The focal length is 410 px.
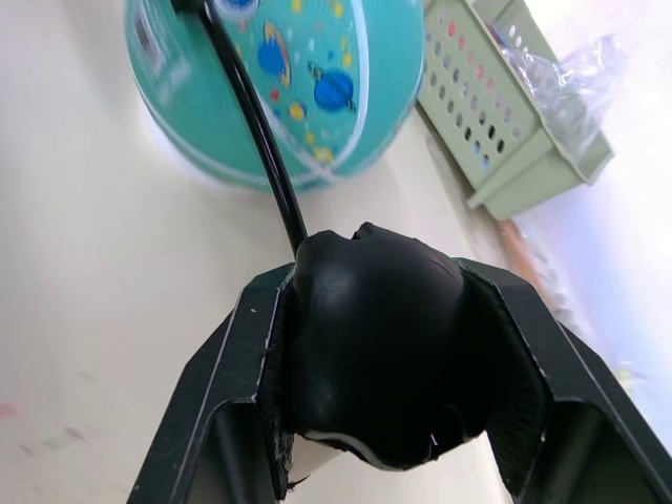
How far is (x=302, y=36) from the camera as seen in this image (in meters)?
0.185

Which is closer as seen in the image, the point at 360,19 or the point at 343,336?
the point at 343,336

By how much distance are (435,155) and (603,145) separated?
0.695 feet

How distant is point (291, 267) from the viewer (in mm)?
89

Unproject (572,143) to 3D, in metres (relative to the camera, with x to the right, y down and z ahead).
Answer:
(0.266, -0.115, 0.458)

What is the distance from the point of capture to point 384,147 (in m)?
0.243

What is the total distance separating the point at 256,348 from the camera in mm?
63

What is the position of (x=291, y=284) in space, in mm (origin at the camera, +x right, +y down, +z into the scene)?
(-9, 7, 80)

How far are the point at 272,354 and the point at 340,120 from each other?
16.5 cm

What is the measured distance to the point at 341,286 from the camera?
0.234ft

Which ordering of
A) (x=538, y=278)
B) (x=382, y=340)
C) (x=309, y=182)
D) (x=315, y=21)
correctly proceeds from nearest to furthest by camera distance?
(x=382, y=340) < (x=315, y=21) < (x=309, y=182) < (x=538, y=278)

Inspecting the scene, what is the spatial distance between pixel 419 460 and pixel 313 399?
0.068 feet

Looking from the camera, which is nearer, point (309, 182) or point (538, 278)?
point (309, 182)

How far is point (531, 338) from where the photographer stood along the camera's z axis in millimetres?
62

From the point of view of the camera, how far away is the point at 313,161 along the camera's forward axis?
0.707ft

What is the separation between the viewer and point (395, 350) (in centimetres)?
6.8

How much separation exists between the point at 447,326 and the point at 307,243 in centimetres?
3.1

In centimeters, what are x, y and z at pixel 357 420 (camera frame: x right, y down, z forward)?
(0.3, 2.8, 6.6)

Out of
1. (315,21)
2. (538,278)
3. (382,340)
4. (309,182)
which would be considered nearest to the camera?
(382,340)

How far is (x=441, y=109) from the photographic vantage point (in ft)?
1.446

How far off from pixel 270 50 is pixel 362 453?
0.172 m

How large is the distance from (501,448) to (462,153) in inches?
16.17
